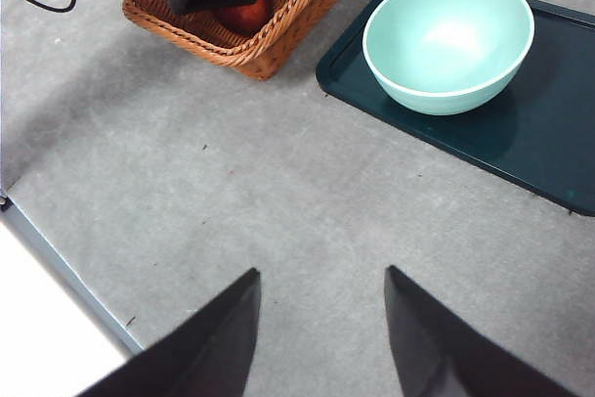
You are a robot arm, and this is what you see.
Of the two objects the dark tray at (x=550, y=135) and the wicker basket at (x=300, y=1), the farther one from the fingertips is the wicker basket.
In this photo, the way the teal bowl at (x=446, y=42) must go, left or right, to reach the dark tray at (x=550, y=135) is right.
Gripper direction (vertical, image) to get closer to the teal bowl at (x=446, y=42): up.
